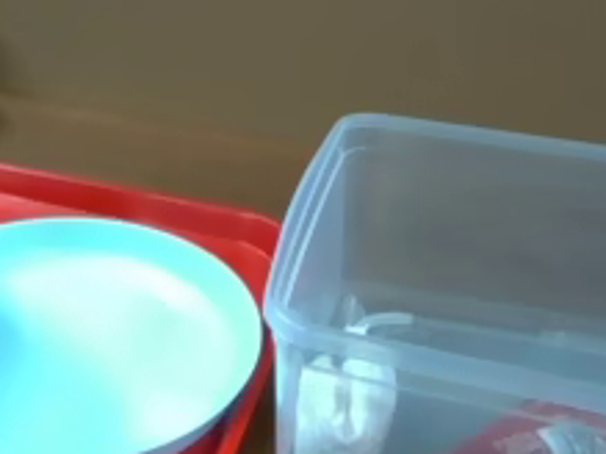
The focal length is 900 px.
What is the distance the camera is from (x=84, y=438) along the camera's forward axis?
14.28 inches

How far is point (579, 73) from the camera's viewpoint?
578 mm

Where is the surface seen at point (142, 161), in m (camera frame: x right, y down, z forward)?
(-0.109, -0.044, 0.596)

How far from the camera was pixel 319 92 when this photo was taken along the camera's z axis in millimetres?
622

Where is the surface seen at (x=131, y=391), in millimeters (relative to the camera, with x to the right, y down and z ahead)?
(-75, 70, 391)

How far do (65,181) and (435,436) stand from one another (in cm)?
29.4

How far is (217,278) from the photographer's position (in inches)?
17.71

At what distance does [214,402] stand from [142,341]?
0.177ft

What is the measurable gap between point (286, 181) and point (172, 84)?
12.6 cm

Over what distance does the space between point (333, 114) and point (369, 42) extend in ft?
0.191

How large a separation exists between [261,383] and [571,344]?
0.517ft

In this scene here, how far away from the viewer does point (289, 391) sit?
311mm

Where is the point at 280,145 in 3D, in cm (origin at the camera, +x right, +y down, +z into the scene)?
(-1.7, -5.8, 63.5)

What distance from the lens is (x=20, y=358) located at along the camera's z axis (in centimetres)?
40.1

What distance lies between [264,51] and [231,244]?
17.6 cm

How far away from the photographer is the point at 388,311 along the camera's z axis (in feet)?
1.509

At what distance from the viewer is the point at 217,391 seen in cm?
39.3

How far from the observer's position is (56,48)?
65.1 cm
